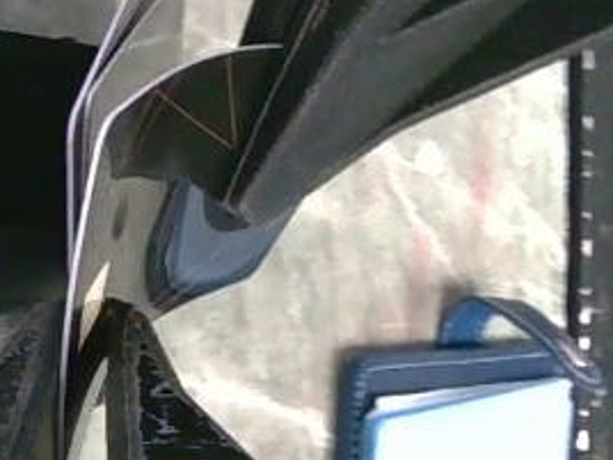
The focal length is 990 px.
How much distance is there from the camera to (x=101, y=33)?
198 millimetres

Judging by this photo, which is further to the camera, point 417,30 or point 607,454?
point 607,454

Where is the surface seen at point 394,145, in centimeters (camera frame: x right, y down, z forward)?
(2.2, -2.3, 27.0)

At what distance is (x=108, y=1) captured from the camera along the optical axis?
0.653 feet

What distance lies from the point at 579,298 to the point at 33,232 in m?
0.220

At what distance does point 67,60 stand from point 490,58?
0.245 ft

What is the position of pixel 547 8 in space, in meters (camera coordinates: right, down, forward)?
(0.036, -0.034, 0.161)

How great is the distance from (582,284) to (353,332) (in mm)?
116

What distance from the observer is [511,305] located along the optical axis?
0.289m

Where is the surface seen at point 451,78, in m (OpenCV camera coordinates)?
(0.022, -0.024, 0.162)

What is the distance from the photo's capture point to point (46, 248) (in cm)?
17.7

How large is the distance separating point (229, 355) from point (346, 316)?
1.61 inches

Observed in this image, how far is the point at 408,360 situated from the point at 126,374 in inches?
6.45

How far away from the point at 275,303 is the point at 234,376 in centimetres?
2.1

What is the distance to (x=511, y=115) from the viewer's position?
311mm

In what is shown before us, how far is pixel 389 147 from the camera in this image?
0.268 metres

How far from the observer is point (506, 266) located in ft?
1.024

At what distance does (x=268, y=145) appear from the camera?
149mm

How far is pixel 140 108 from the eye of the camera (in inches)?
5.59
